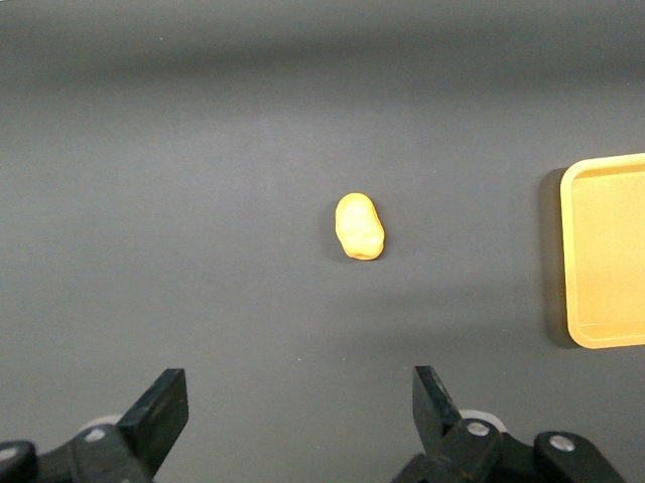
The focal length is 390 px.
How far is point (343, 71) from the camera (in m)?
0.551
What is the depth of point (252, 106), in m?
0.561
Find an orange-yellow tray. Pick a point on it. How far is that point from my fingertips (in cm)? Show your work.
Where the fingertips would meet: pixel (301, 393), depth ≈ 16.4 cm
Orange-yellow tray: pixel (603, 188), depth ≈ 54.7 cm
Ahead = object depth - fingertip depth = 54.7 - 16.4 = 38.3 cm
Right of the fingertips ≈ 40.3 cm
Down from the fingertips ≈ -14.3 cm
Total distance = √(ahead² + right² + down²) = √(38.3² + 40.3² + (-14.3)²) = 57.4 cm
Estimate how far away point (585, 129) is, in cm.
54.4
